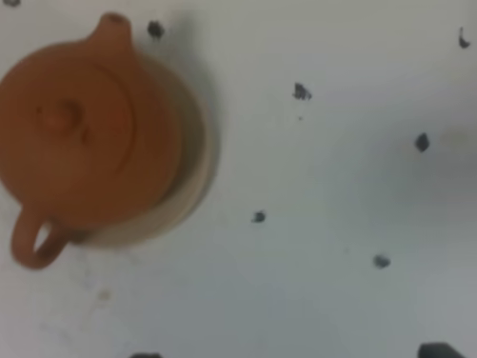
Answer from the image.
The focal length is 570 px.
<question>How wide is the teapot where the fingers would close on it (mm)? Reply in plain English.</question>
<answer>84 mm or so.</answer>
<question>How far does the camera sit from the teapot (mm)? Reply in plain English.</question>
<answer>The camera is 243 mm from the teapot.</answer>
